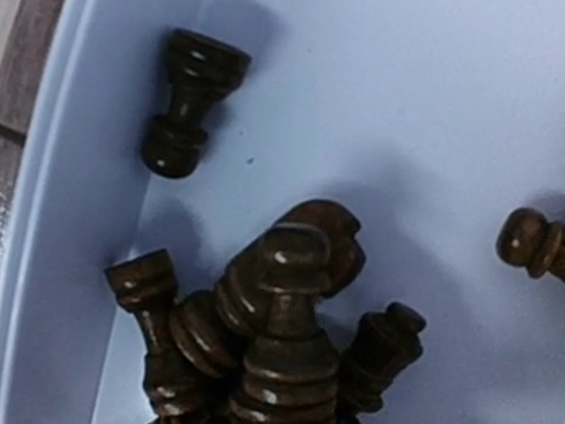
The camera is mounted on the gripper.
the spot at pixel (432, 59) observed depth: 9.7 cm
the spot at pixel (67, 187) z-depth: 8.5 cm
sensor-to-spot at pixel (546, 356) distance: 9.8 cm
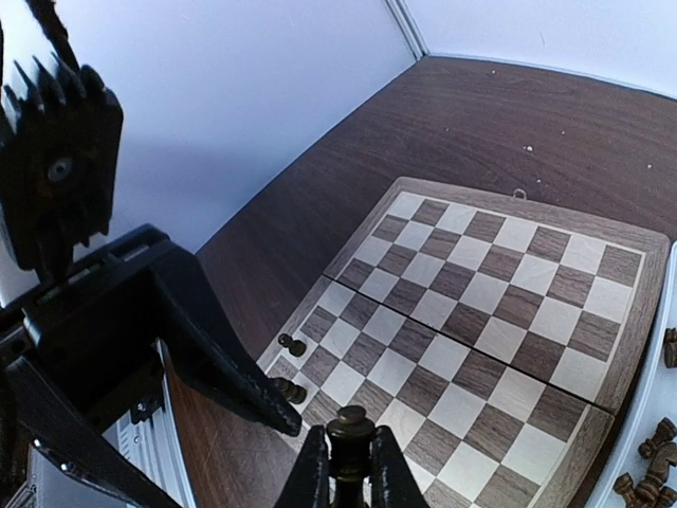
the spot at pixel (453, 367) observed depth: 23.8 cm
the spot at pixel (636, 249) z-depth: 20.7 cm
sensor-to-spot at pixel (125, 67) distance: 44.7 cm
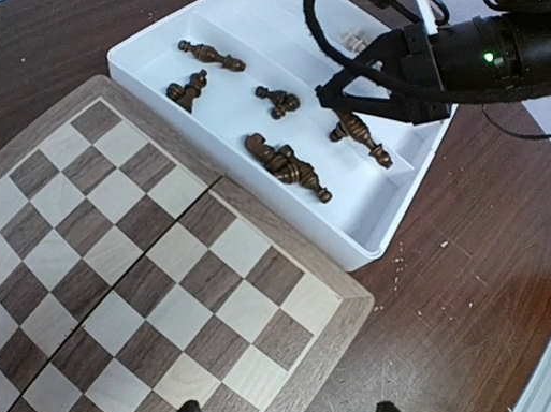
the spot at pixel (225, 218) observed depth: 24.4 cm
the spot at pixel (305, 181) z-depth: 28.5 cm
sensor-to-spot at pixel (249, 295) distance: 22.7 cm
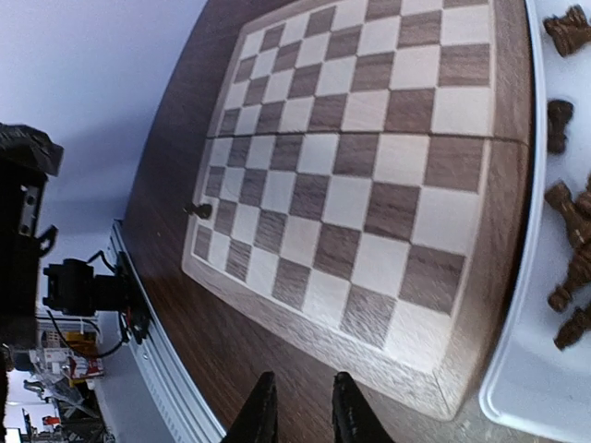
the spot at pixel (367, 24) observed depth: 19.1 cm
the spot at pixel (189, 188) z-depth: 37.9 cm
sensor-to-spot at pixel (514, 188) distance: 12.0 cm
